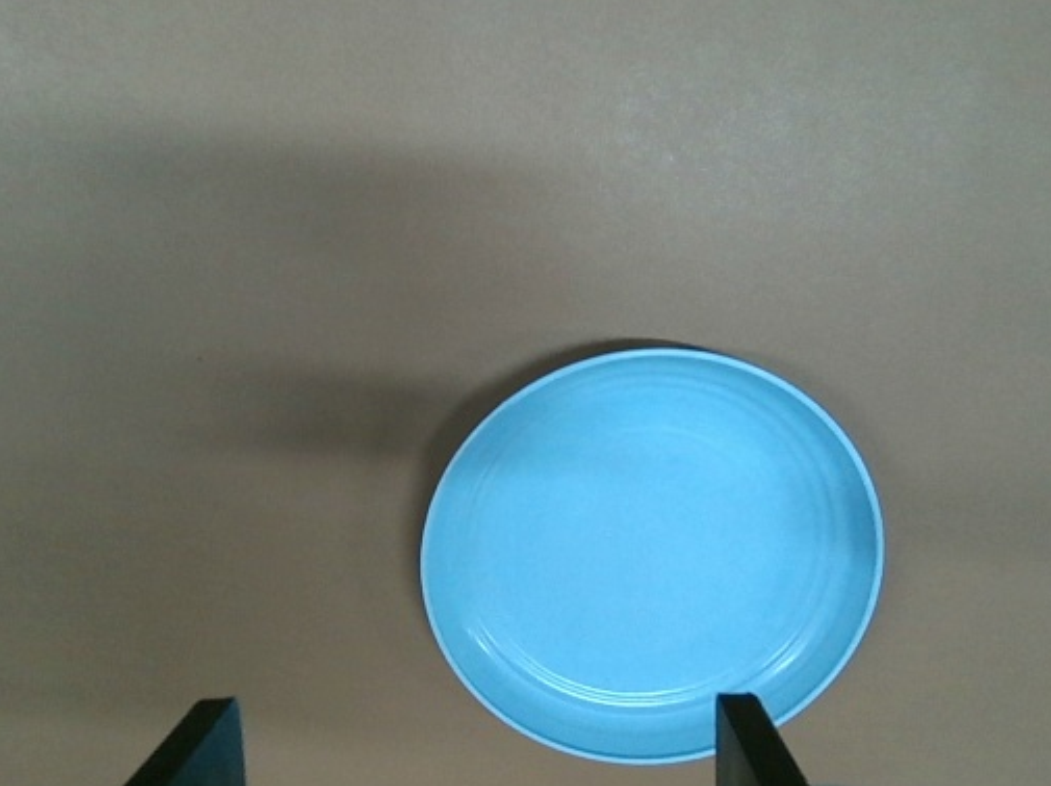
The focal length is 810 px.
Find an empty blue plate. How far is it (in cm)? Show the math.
Pixel: (652, 545)
Endpoints: (439, 648), (862, 462)
Span in pixels = sqrt((862 - 439)**2 + (648 - 462)**2) = 462 px
Physical span ~ 19.5 cm
Depth = focal length * physical span / span in pixels = 810 * 19.5 / 462 = 34.2 cm
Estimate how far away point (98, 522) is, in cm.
36.4
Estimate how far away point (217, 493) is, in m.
0.359
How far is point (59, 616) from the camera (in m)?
0.379
